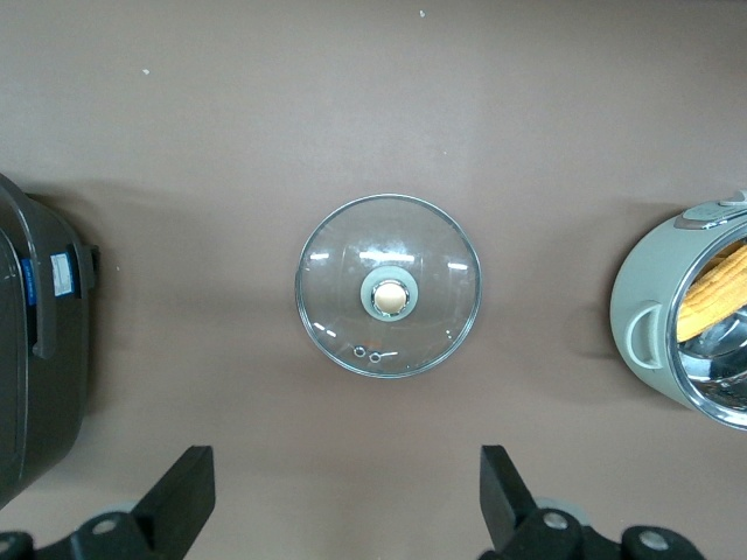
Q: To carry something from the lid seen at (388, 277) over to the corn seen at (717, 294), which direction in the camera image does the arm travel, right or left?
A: right
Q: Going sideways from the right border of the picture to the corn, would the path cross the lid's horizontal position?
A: no
